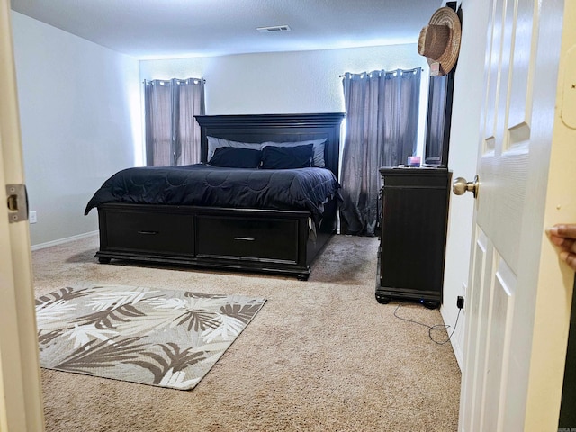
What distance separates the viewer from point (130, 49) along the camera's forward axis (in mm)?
4820

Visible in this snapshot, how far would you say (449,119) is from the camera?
240cm

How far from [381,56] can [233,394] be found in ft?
14.1

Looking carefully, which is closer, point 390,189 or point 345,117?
point 390,189

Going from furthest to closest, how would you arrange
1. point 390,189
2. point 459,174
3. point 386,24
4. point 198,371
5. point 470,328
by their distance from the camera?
1. point 386,24
2. point 390,189
3. point 459,174
4. point 198,371
5. point 470,328

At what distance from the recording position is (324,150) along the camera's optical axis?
4629 mm

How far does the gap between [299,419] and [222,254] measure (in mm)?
1914

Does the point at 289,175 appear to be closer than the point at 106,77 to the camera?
Yes

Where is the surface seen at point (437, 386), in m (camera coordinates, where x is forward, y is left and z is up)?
(1.55, -0.62, -0.70)

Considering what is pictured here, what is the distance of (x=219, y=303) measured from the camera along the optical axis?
245 cm

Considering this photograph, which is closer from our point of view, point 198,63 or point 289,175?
point 289,175

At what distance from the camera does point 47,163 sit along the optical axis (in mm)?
4004

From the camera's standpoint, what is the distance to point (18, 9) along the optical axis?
355cm

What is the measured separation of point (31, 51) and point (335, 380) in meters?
4.25

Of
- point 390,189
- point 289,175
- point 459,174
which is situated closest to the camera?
point 459,174

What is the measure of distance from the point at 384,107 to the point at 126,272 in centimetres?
337

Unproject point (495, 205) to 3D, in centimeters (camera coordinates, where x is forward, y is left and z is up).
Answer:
(74, -41, 2)

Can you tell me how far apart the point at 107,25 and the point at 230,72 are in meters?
1.61

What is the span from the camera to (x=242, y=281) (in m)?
2.93

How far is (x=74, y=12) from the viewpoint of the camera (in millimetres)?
3600

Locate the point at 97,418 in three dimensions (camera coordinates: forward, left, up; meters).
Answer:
(1.35, 0.68, -0.72)

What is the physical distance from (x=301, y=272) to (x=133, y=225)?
1.54 meters

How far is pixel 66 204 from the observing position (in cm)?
429
